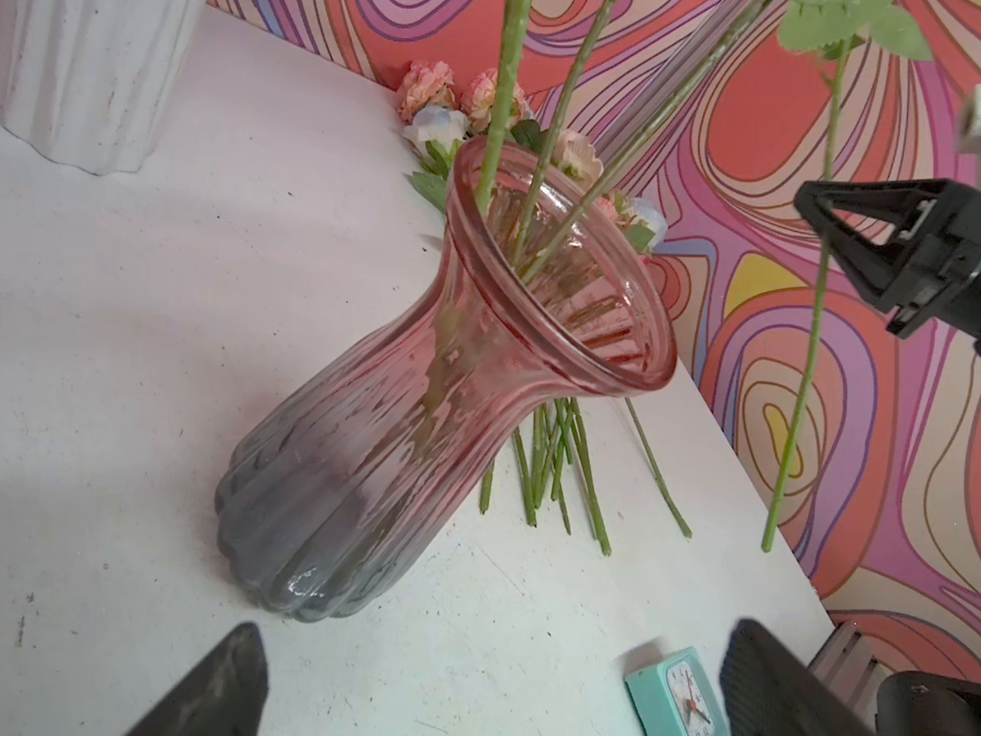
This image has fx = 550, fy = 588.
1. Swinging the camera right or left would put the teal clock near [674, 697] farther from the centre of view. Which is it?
left
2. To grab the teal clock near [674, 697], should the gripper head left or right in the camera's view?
right
